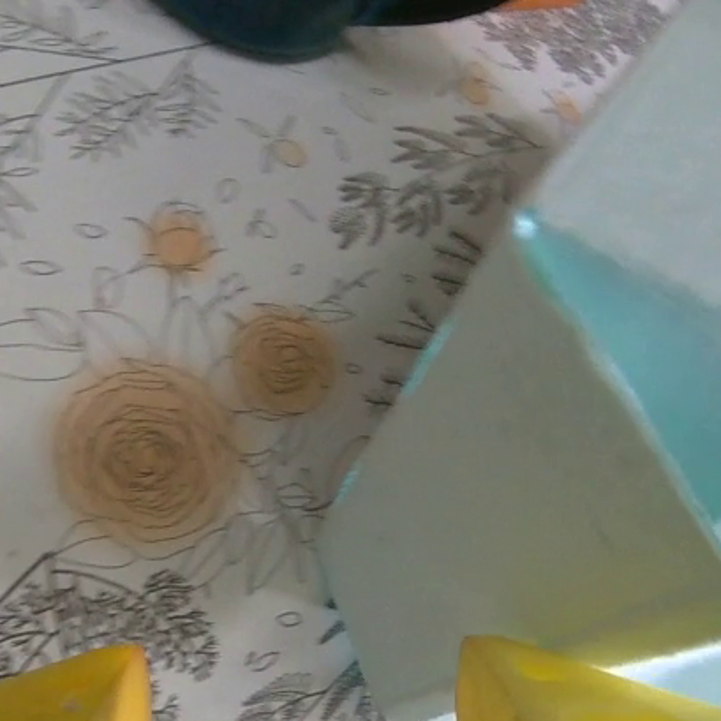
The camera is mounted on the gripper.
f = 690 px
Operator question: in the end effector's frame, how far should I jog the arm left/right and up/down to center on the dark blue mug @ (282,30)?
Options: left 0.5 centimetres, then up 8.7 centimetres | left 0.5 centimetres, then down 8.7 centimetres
left 0.5 centimetres, then up 8.7 centimetres
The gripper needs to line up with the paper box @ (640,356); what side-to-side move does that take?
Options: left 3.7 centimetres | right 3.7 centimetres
right 3.7 centimetres
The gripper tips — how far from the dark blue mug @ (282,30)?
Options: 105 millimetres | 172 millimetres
172 millimetres
